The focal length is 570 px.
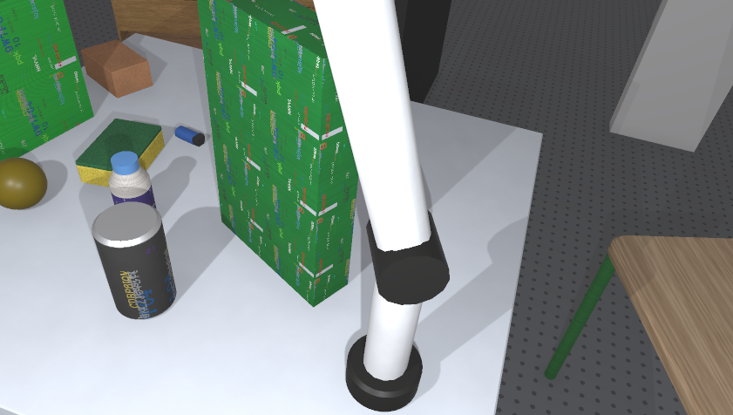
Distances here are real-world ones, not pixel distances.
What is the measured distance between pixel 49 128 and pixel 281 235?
44.9 cm

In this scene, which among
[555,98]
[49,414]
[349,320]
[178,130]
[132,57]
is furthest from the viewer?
[555,98]

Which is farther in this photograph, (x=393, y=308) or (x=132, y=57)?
(x=132, y=57)

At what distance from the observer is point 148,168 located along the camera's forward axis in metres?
0.83

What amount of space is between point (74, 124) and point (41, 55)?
12.4 cm

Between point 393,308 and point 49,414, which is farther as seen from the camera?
point 49,414

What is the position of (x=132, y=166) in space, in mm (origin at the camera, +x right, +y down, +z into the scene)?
(-275, -48, 671)

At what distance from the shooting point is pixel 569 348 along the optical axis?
1.31m

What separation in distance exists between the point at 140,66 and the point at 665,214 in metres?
1.70

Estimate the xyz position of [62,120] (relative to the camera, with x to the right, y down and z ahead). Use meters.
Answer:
(-0.457, -0.130, 0.859)

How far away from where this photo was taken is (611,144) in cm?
221.3

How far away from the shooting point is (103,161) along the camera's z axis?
771 mm

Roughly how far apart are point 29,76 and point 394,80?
659mm

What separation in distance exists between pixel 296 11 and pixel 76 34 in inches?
93.94

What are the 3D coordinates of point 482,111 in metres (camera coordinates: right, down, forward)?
(0.469, -0.389, 2.313)

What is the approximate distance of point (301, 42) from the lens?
0.47 m

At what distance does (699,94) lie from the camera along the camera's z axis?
2.08 meters

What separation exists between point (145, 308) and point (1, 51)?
406mm

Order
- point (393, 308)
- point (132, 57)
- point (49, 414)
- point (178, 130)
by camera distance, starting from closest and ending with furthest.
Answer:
point (393, 308) → point (49, 414) → point (178, 130) → point (132, 57)

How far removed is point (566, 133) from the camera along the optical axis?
224.1 centimetres

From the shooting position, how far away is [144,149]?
802 millimetres

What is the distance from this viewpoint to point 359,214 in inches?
31.15

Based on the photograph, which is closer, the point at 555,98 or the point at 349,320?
the point at 349,320
